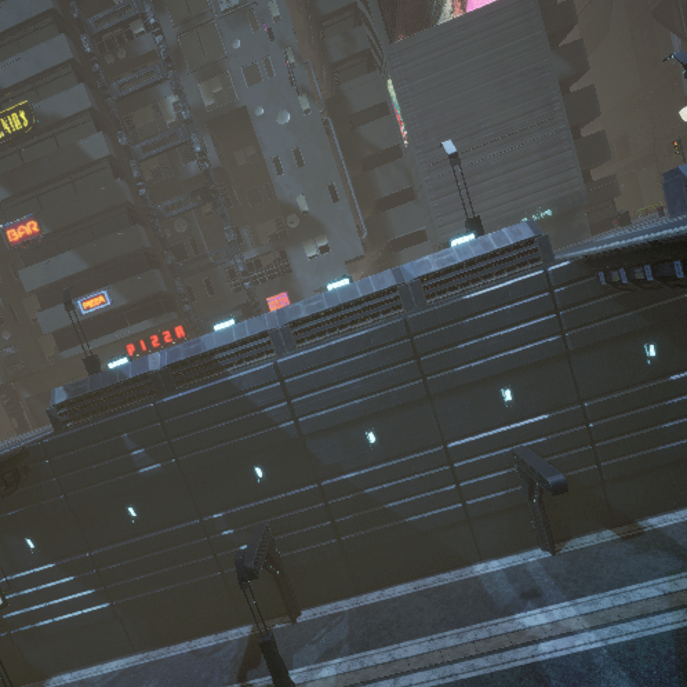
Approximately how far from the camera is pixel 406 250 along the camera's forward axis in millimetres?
33143

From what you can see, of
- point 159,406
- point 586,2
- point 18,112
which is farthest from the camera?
point 586,2

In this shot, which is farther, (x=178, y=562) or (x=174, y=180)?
(x=174, y=180)

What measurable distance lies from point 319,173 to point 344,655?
28.1m

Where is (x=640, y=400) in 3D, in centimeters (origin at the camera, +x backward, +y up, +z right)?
(-1972, -253, 1246)

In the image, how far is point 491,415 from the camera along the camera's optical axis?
65.4 ft

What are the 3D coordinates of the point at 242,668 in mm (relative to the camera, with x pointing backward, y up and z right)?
(-17706, -14071, -4404)

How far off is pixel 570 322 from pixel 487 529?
9838 millimetres

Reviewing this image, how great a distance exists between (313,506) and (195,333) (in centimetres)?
1602

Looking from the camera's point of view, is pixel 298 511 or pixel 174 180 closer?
pixel 298 511

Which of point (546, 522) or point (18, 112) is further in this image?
point (18, 112)

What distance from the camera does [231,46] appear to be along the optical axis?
30500mm

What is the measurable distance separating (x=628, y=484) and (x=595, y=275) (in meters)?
9.37

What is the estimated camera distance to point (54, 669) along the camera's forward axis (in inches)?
814

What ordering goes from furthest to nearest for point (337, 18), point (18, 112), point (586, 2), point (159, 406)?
point (586, 2)
point (337, 18)
point (18, 112)
point (159, 406)

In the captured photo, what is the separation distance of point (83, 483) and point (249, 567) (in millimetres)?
9617

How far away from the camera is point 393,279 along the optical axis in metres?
19.9

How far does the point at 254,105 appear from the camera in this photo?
101 feet

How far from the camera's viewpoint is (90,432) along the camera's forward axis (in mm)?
19543

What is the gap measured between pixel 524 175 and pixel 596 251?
14.5 metres

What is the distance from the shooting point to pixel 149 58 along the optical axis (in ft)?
102

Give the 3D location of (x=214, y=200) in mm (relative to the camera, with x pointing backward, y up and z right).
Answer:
(-29096, 9238, -8566)

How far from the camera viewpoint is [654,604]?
15595mm
